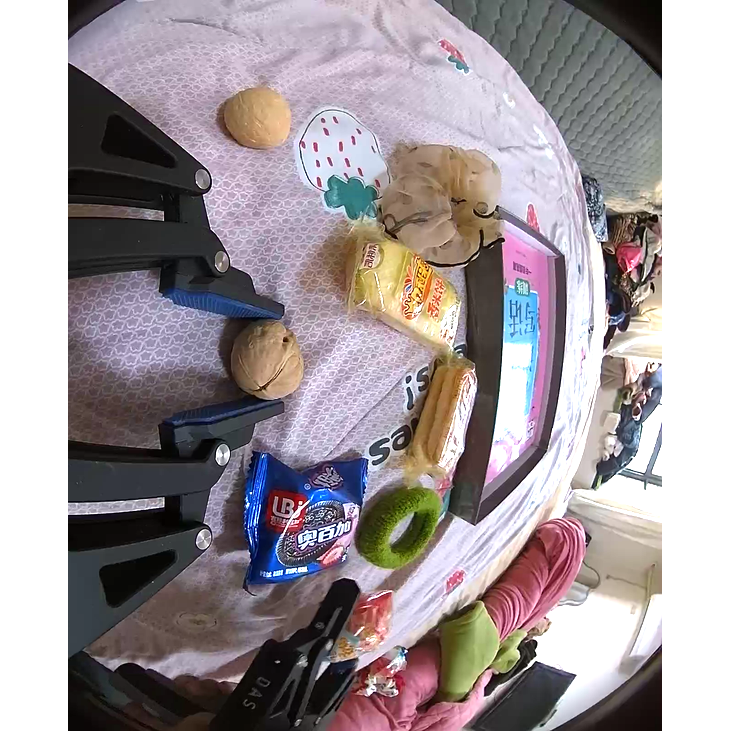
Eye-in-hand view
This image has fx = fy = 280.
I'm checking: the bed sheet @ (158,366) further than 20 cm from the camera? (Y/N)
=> N
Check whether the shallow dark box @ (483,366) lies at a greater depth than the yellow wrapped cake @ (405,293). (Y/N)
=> Y
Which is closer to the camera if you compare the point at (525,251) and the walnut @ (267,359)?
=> the walnut @ (267,359)
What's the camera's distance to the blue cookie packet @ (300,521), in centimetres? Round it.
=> ~11 cm
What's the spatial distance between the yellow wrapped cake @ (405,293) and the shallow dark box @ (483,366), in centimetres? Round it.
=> ~12 cm
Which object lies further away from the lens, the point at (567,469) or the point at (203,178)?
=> the point at (567,469)
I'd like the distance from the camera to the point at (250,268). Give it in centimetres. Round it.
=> ~11 cm
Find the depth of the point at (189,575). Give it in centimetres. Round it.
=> ~10 cm
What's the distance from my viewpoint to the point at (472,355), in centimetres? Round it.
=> ~22 cm
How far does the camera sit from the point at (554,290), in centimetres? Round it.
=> ~32 cm
